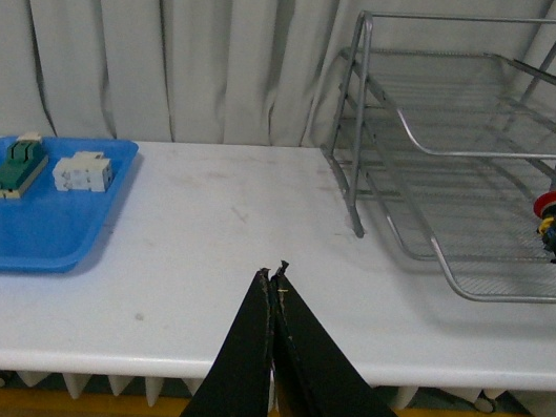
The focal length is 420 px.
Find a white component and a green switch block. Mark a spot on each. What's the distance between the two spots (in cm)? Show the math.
White component: at (81, 173), depth ≈ 62.0 cm
Green switch block: at (17, 166), depth ≈ 63.2 cm
Offset in the image plane ≈ 10.2 cm
Depth offset = 63.2 - 62.0 = 1.2 cm
Straight-line distance = √(offset in the image plane² + depth offset²) = √(10.2² + 1.2²) = 10.3 cm
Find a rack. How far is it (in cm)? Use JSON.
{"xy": [363, 125], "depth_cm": 58.3}
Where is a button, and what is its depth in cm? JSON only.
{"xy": [551, 224], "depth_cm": 39.1}
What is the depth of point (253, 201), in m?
0.629
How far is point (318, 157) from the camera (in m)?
0.771
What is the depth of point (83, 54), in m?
0.687
